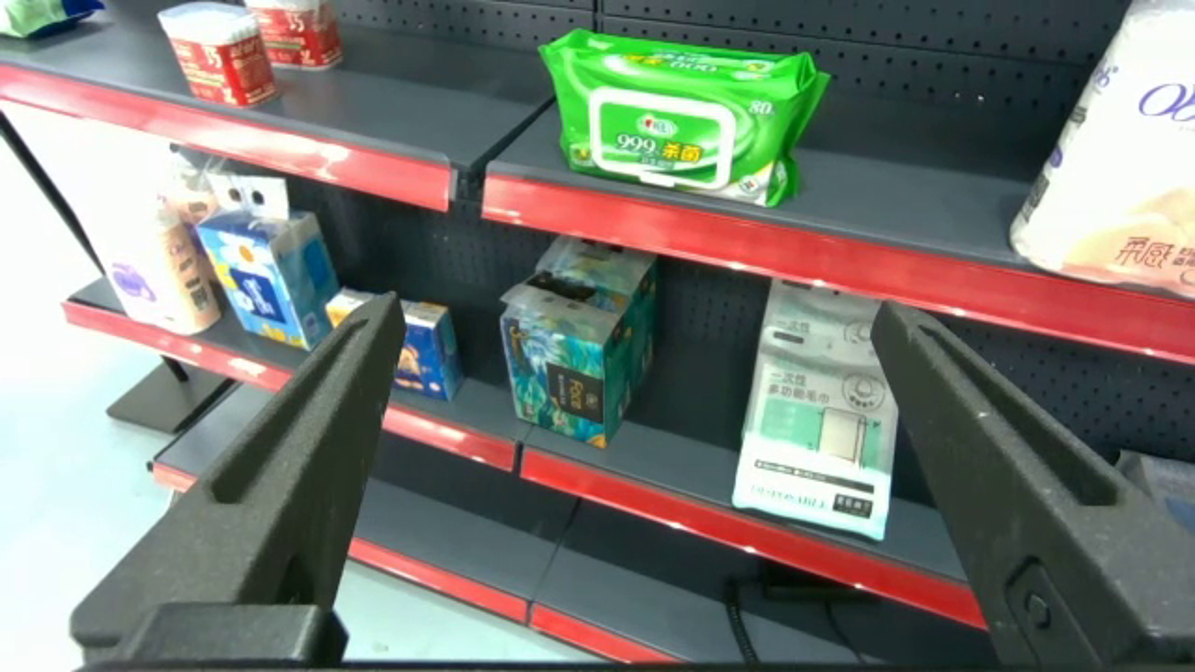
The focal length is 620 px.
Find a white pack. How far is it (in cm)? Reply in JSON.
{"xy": [1106, 221], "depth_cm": 39.1}
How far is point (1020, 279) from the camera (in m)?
0.433
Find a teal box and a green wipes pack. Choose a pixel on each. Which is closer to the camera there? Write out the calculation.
Teal box: at (267, 252), depth ≈ 78.3 cm
Green wipes pack: at (682, 114), depth ≈ 45.0 cm
Compare the depths: 45.0 < 78.3
Answer: green wipes pack
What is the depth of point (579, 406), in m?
0.748
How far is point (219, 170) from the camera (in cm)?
82.3
